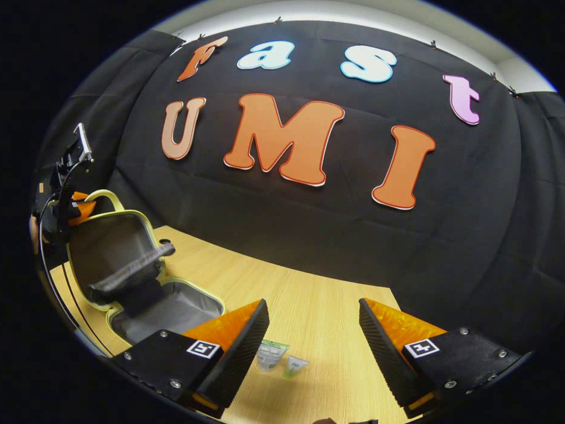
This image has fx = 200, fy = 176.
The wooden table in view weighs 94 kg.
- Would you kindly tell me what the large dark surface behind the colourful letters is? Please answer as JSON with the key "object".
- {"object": "black cloth backdrop"}
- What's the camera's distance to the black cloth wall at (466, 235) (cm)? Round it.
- Approx. 47cm
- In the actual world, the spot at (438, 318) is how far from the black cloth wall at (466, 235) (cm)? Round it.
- Approx. 51cm
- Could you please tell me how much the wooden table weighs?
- 94 kg
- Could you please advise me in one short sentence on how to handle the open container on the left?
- Steady its base and lower the lid gently, making sure nothing is caught in the opening.
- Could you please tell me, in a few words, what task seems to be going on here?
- Possibly packing small items into a case
